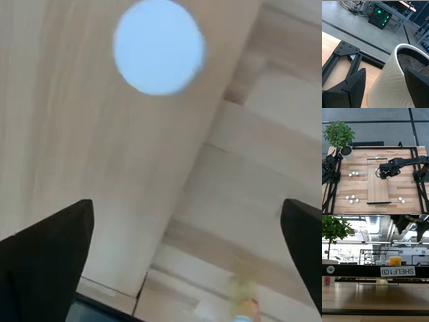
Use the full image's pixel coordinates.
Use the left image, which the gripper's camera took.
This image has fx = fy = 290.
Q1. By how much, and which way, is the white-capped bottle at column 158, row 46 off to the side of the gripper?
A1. 0.011 metres left.

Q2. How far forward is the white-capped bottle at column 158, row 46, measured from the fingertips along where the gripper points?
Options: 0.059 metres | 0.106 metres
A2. 0.059 metres

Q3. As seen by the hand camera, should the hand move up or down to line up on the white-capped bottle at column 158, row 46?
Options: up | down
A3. up

